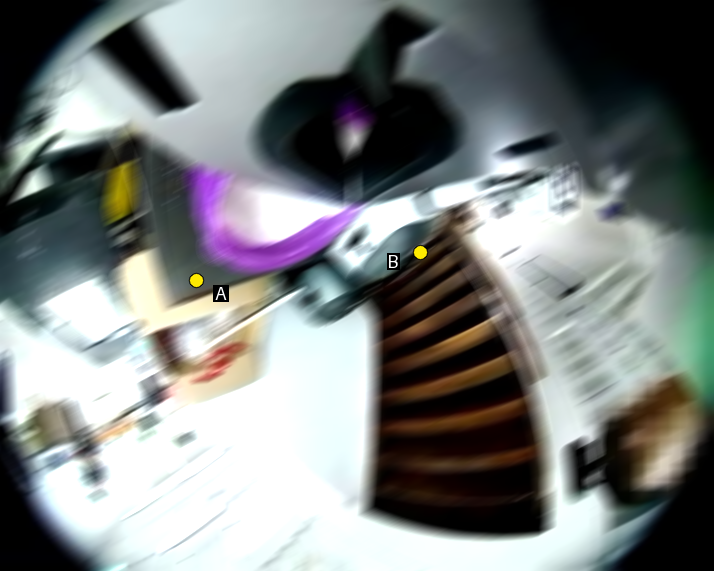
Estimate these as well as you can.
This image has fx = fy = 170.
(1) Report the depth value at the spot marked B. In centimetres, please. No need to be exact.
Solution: 86
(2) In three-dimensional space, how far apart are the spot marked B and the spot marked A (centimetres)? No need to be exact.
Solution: 92
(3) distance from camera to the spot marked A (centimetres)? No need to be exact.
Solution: 30
